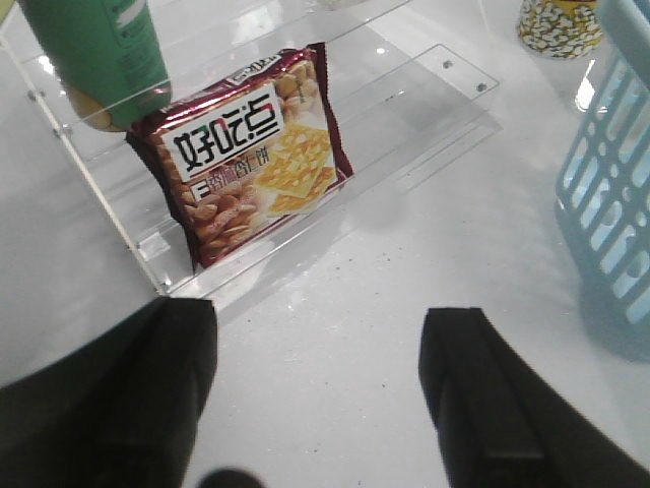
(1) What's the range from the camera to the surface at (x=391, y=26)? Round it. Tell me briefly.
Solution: 57cm from the camera.
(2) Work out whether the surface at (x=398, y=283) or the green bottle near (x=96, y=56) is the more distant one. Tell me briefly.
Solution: The surface at (x=398, y=283) is deeper.
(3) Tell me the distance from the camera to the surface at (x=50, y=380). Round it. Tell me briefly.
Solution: Depth: 8cm.
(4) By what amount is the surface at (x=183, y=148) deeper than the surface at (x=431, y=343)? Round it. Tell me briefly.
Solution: Around 21cm deeper.
